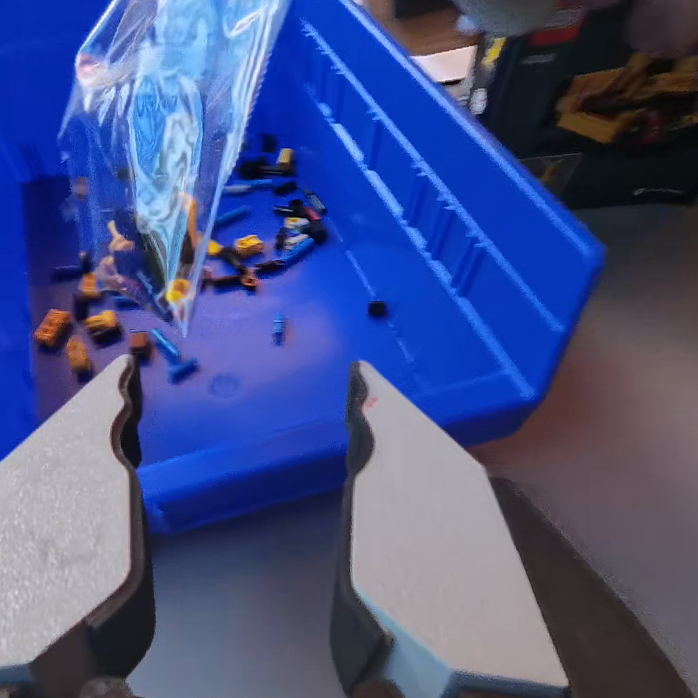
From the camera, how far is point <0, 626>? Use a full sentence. The range from the camera to point <0, 626> is 55 mm.
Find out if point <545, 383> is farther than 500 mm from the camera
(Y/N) N.
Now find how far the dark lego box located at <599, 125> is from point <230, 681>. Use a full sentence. distance from point <230, 681> to the dark lego box located at <599, 125> is roughly 319 mm
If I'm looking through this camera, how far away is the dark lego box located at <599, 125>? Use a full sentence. The image puts the dark lego box located at <599, 125> at a depth of 316 mm.
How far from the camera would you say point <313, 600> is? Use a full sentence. From the lens, point <313, 600> is about 191 mm away.
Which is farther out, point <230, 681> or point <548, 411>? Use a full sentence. Between point <548, 411> and point <230, 681>, the one that lies farther from the camera is point <548, 411>.
